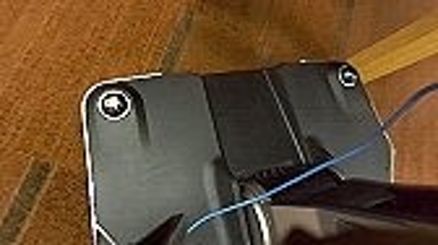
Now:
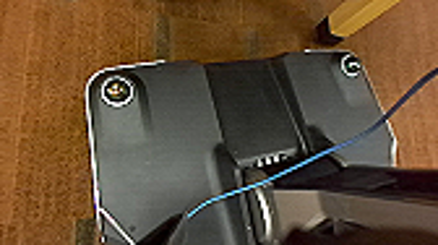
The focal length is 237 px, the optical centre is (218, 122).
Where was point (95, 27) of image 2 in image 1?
[125, 0]
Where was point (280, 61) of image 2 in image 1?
[277, 71]
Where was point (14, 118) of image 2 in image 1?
[22, 52]
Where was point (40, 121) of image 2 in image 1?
[44, 62]
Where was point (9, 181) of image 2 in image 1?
out of view
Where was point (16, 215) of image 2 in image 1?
out of view
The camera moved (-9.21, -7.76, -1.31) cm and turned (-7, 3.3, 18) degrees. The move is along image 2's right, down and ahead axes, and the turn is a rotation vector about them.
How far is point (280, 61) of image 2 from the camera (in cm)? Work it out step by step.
Same point in image 1: (277, 71)
Lens distortion: small
Without the rotation = (277, 71) rotated by (7, -3.3, -18) degrees = (241, 27)
Disparity in x = 241 − 280 = -39 px
Pixels from centre = 241 − 218 = 23 px
Depth = (focal length × move right − pixels from centre × move ahead) ÷ disparity = (237 × (-9.21) − 23 × (-1.31)) ÷ (-39) = (-2182.77 − (-30.13)) ÷ (-39) = -2152.64 ÷ (-39) = 55.2 cm
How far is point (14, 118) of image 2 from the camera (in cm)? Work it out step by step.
Same point in image 1: (22, 52)
Lens distortion: small
Without the rotation = (22, 52) rotated by (7, -3.3, -18) degrees = (-26, 88)
Disparity in x = -26 − 14 = -40 px
Pixels from centre = -26 − 218 = -244 px
Depth = (focal length × move right − pixels from centre × move ahead) ÷ disparity = (237 × (-9.21) − (-244) × (-1.31)) ÷ (-40) = (-2182.77 − 319.64) ÷ (-40) = -2502.41 ÷ (-40) = 62.6 cm
